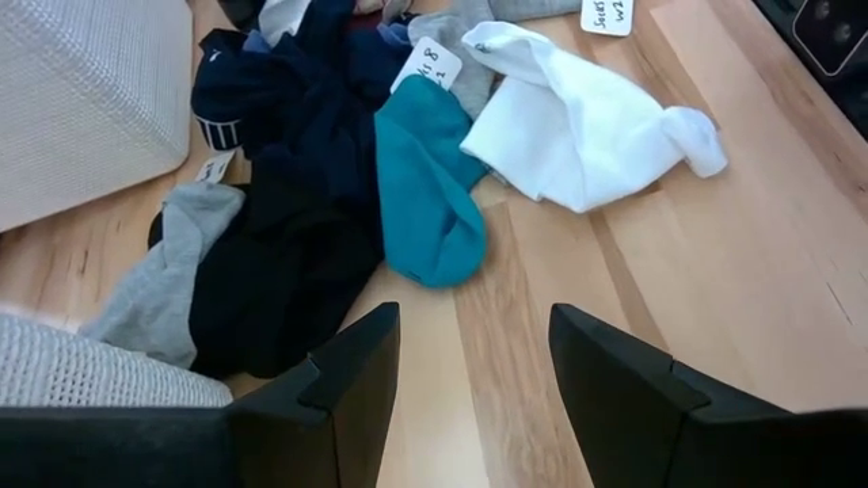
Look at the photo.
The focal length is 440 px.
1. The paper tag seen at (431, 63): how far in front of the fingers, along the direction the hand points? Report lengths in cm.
~24.0 cm.
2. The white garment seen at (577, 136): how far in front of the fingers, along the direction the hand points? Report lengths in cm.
~14.7 cm.
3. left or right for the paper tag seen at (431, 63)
Left.
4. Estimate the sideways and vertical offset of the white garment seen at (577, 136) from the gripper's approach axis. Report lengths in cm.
Right: 6.4 cm / up: 3.1 cm.
